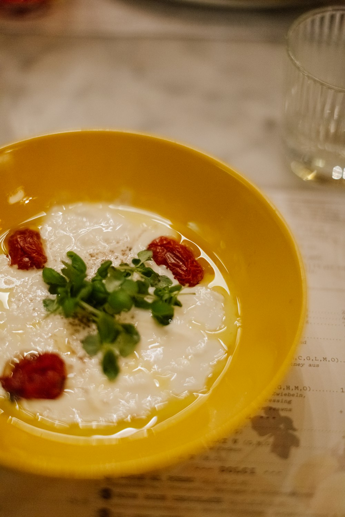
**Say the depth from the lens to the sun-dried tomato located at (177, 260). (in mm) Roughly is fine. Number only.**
364

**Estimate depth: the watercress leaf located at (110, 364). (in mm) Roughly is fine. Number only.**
316

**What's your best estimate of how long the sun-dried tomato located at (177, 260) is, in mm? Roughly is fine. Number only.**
34

